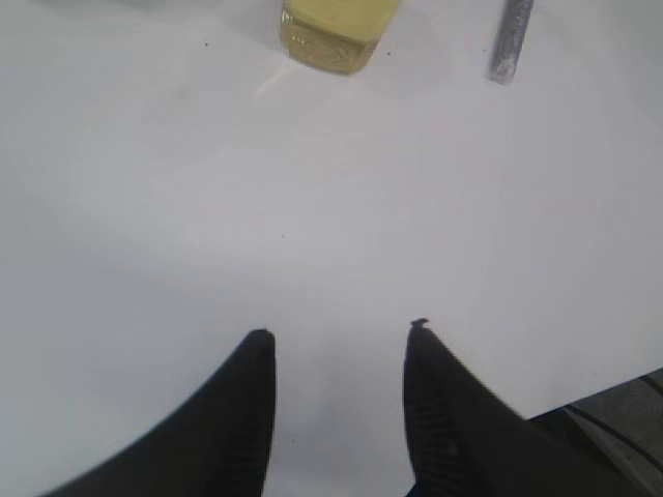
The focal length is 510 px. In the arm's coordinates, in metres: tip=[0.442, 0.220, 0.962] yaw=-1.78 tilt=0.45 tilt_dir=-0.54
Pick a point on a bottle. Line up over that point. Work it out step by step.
Bottle: at (333, 35)
Going straight down, the gripper lands at: (287, 301)
Gap right in the image ≈ 0.021 m
Gap up in the image ≈ 0.152 m
Image right, in the arm's axes = (cos(yaw), sin(yaw)) = (cos(-1.78), sin(-1.78)) = (-0.208, -0.978)
Image up, in the arm's axes = (-sin(yaw), cos(yaw)) = (0.978, -0.208)
Move = gap right * image right + gap up * image up = 0.021 * (-0.208, -0.978) + 0.152 * (0.978, -0.208) = (0.144, -0.052) m
Goal = tip + move = (0.442, 0.220) + (0.144, -0.052) = (0.586, 0.168) m
Distance to move = sqrt(0.144^2 + (-0.052)^2) = 0.153 m
Lined up before the move (within 0.02 m)? 0.153 >= 0.02, so no
